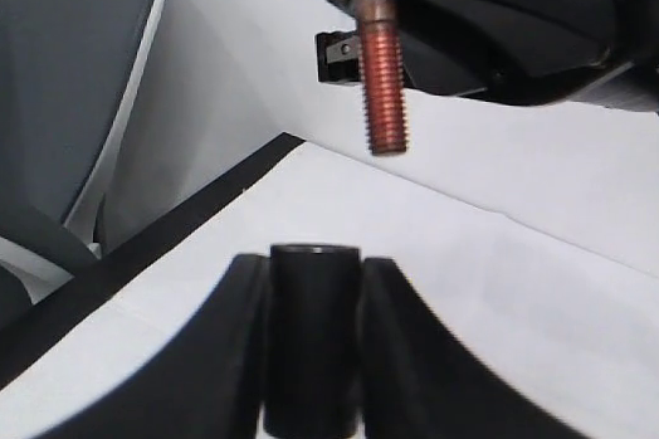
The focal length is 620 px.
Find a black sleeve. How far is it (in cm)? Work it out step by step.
Position in the image: (311, 362)
Opposite edges: (269, 342), (357, 346)
Apparent size = sqrt((357 - 269)^2 + (346 - 342)^2) = 88 px
Real size: about 1.5 cm
Depth = focal length * real size / apparent size = 620 * 1.5 / 88 = 10.6 cm
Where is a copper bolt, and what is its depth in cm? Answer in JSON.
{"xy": [381, 76], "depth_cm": 13.5}
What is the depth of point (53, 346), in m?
0.484
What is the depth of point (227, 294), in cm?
9.7
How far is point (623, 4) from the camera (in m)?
0.169
